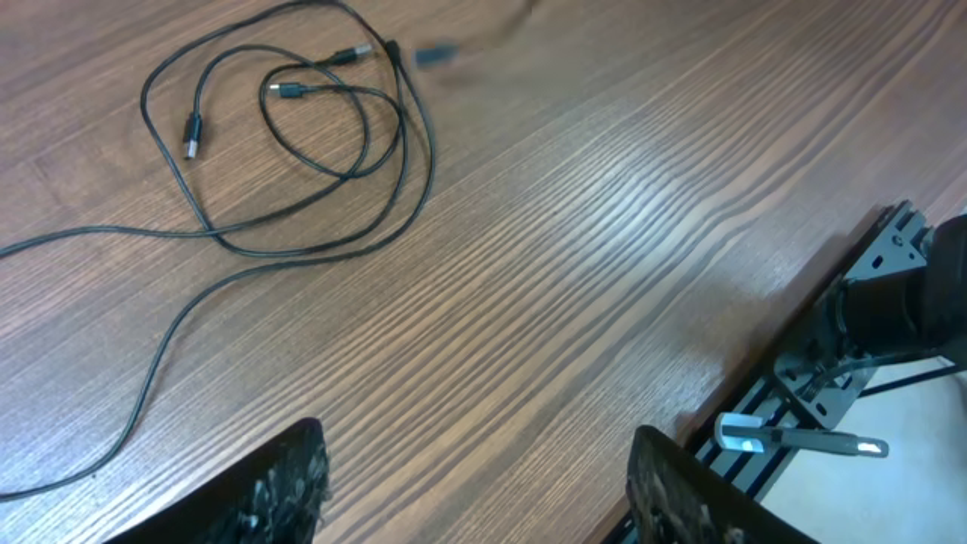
| the small plug at (x=192, y=126) lateral side vs the fingertips | Left. |
| remaining stroke from fingertips to the small plug at (x=192, y=126) | 11.3in. |
